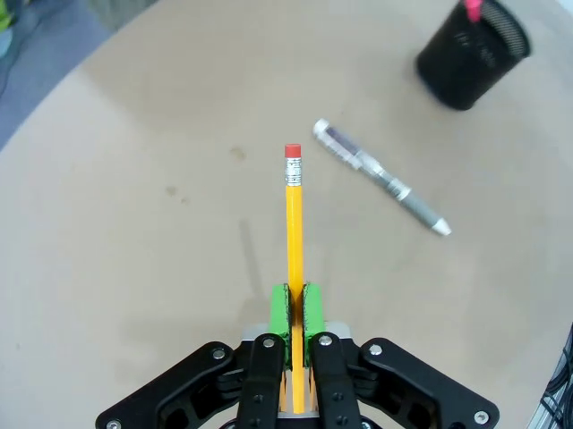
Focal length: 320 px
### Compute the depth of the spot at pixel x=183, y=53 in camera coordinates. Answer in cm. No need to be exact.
Estimated at 26 cm.

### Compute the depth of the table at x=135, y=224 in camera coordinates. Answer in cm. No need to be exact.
Estimated at 22 cm.

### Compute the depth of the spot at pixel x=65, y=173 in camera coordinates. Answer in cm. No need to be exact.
Estimated at 22 cm.

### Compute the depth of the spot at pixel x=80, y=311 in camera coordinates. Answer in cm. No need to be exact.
Estimated at 20 cm.

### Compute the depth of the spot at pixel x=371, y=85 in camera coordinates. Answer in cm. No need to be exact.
Estimated at 28 cm.

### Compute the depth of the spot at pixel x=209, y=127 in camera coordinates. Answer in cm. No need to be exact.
Estimated at 25 cm.

